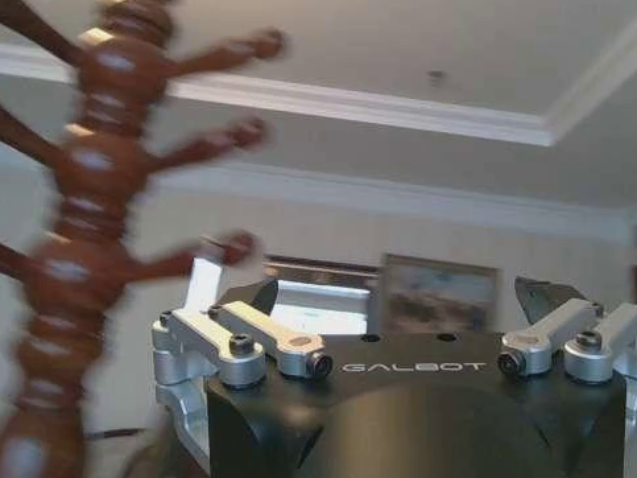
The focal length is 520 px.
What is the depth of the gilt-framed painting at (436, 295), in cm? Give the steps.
Actual span ≈ 84.1 cm
Endpoints: (373, 292), (497, 298)
Span in pixels = √((497 - 373)² + (298 - 292)²) = 124 px
Distance from the camera = focal length × actual span / span in pixels = 520 × 84.1 / 124 = 352.7 cm
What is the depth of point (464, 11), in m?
2.048
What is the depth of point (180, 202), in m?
3.526
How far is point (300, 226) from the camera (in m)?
3.554
